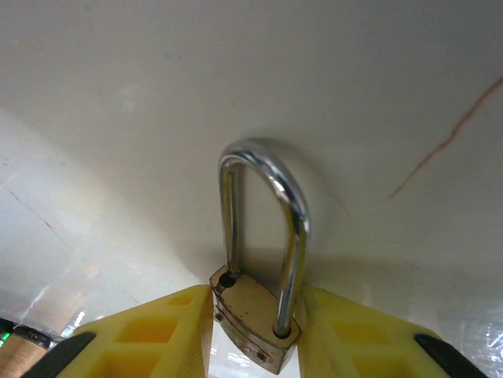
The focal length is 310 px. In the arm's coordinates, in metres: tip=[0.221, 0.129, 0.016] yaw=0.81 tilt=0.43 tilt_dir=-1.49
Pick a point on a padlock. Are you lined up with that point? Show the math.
Padlock: pixel (250, 316)
Going straight down, the gripper lands at: (254, 299)
Offset right in the image ~ 0.002 m
Offset up in the image ~ 0.006 m (measured in the arm's xy plane; from this camera angle, the point appears below the landing spot)
Image right, in the arm's axes = (cos(yaw), sin(yaw)) = (cos(0.81), sin(0.81)) = (0.689, 0.724)
Image up, in the arm's axes = (-sin(yaw), cos(yaw)) = (-0.724, 0.689)
Move = offset right * image right + offset up * image up = 0.002 * (0.689, 0.724) + 0.006 * (-0.724, 0.689) = (-0.003, 0.006) m
Goal = tip + move = (0.221, 0.129) + (-0.003, 0.006) = (0.218, 0.135) m
Distance to move = sqrt((-0.003)**2 + 0.006**2) = 0.007 m
Lined up (within 0.02 m)? 0.007 < 0.02, so yes
